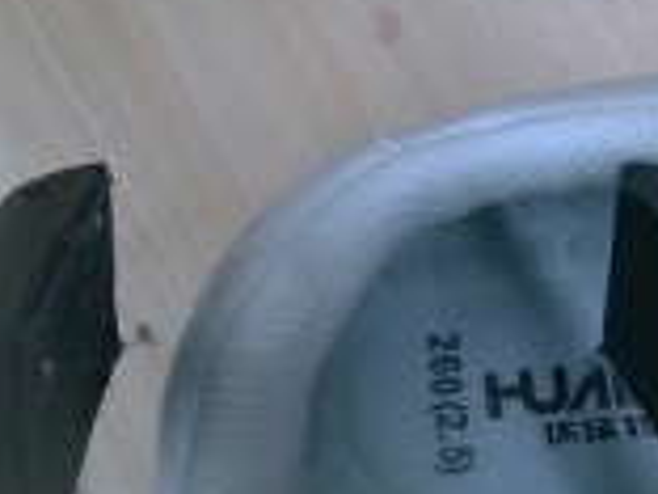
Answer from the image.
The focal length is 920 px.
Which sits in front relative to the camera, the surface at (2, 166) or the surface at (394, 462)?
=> the surface at (394, 462)
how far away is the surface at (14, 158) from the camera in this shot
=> 19.4cm
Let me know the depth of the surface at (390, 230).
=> 10.3cm
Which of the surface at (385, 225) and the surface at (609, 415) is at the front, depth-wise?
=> the surface at (385, 225)
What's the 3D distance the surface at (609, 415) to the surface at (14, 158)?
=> 12.9cm
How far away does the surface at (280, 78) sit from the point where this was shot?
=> 18.7cm
